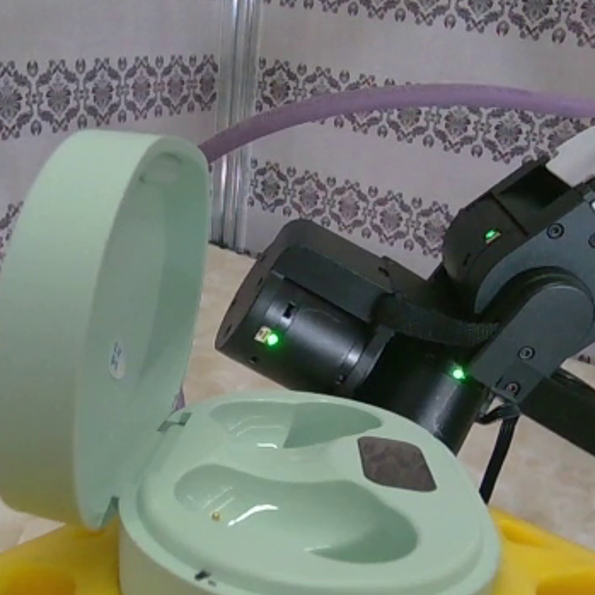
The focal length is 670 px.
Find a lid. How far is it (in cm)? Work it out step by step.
Position in the image: (80, 225)
Opposite edges: (48, 518), (135, 135)
Apparent span = √((135 − 48)² + (518 − 135)²) = 393 px
Actual span ≈ 3.9 cm
Distance from the camera = focal length × actual span ÷ apparent span = 670 × 3.9 ÷ 393 = 6.6 cm
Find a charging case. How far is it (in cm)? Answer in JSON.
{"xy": [239, 589], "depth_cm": 5.9}
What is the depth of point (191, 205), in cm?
9.2
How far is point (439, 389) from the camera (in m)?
0.29
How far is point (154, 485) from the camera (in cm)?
7.2
